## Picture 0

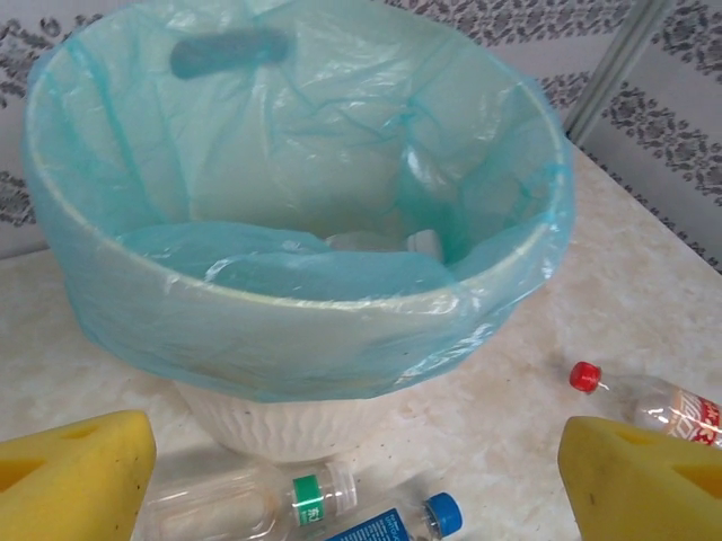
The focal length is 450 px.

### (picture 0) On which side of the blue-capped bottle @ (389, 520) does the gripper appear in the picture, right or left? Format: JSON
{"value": "left"}

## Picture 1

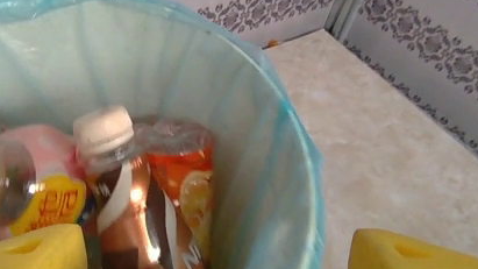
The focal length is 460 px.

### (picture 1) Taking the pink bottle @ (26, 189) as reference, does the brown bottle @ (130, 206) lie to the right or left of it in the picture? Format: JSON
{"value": "right"}

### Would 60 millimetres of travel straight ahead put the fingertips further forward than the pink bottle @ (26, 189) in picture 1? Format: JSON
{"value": false}

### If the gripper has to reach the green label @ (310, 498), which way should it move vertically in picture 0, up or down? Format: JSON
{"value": "down"}

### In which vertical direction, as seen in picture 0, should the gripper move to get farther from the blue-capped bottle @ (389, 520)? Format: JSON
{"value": "up"}

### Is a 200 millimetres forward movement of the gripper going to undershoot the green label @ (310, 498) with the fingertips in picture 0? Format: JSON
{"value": false}

